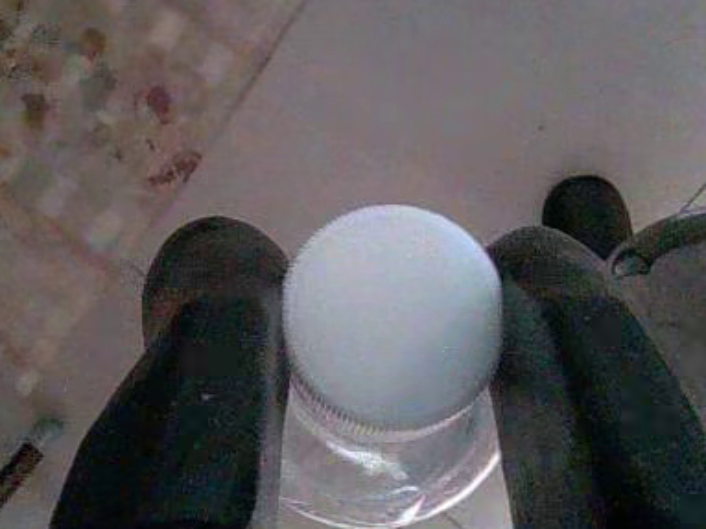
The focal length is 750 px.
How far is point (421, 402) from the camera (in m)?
0.083
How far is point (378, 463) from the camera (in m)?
0.106
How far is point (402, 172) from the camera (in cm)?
63.9
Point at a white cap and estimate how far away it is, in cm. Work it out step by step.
Pixel: (393, 293)
Edge pixels: (392, 207), (392, 428)
Apparent span = 428 − 207 = 221 px
Physical span ≈ 2.6 cm
Depth = focal length × physical span ÷ apparent span = 750 × 2.6 ÷ 221 = 8.8 cm
